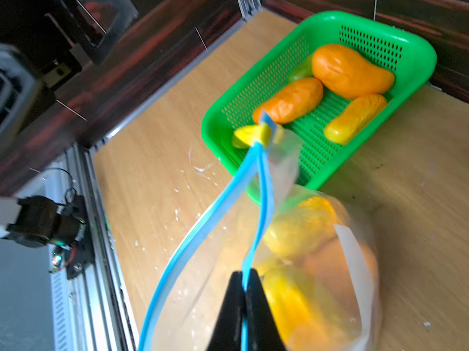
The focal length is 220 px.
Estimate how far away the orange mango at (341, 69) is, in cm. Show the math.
Physical size ≈ 14.6 cm
Opposite edges: (313, 53), (382, 94)
Apparent size = √((382 − 313)² + (94 − 53)²) = 80 px
Depth = focal length × physical size ÷ apparent size = 220 × 14.6 ÷ 80 = 40.1 cm
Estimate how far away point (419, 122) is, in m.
0.399
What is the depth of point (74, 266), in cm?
51.3
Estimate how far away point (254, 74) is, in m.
0.469
